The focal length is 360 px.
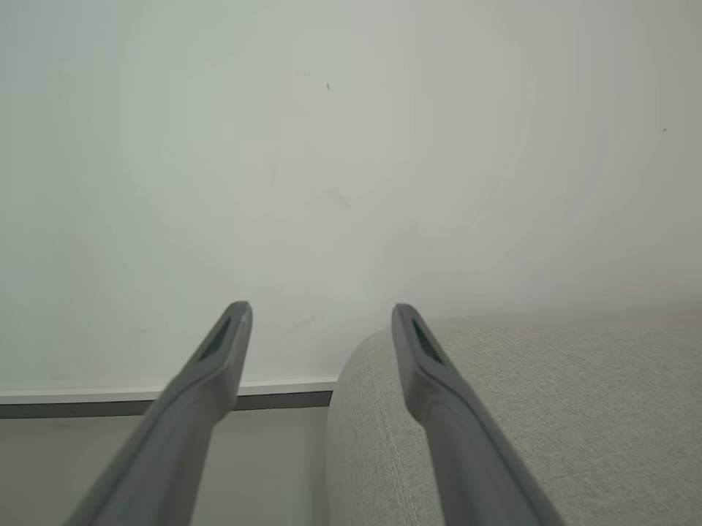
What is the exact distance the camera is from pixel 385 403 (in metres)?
0.312

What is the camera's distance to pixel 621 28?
542mm

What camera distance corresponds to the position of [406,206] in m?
0.600

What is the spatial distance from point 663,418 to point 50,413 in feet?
3.090

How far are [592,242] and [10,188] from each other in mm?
970

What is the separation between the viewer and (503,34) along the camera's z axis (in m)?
0.527

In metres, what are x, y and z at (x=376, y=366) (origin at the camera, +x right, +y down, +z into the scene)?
(0.025, 0.107, 0.362)

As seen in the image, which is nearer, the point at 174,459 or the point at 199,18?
the point at 174,459

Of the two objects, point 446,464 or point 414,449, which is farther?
point 414,449

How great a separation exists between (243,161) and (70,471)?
2.010 feet

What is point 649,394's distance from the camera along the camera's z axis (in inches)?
10.76

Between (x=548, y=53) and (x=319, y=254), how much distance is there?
1.469 feet

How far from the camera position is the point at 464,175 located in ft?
1.953

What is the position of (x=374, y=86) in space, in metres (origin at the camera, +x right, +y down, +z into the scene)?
(0.031, -0.251, 0.528)

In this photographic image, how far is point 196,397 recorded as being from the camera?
72 mm

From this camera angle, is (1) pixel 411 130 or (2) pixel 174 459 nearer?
(2) pixel 174 459

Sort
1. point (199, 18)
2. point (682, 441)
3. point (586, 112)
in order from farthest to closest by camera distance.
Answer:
point (586, 112) → point (199, 18) → point (682, 441)

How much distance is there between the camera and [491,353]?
34.1 cm

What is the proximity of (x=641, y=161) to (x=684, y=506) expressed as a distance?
0.601 metres

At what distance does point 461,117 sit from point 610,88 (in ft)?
0.768

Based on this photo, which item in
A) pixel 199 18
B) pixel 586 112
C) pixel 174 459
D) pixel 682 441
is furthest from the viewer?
pixel 586 112

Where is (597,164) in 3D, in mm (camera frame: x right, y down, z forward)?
(400, -161, 615)

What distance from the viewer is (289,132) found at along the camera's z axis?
53.4 centimetres
